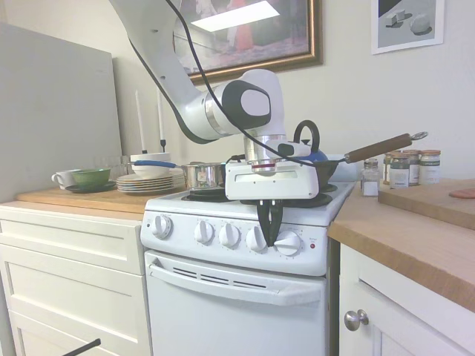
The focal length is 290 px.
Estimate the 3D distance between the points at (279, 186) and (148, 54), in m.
0.329
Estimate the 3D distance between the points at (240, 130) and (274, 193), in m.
0.148
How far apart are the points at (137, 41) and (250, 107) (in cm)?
20.8
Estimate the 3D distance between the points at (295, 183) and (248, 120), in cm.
15.1
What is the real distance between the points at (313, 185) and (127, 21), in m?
0.404
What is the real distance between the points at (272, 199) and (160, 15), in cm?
36.9
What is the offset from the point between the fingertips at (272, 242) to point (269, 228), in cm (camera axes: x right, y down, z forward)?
-0.7, -3.1, -1.1
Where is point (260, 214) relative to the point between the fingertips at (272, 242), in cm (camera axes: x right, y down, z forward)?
-2.6, -5.8, -0.1
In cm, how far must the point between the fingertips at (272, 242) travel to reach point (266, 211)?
6.9
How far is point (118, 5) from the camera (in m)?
0.415
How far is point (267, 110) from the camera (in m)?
0.524
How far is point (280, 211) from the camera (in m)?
0.596
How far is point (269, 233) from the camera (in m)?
0.603
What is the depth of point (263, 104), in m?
0.516
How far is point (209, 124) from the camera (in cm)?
52.2
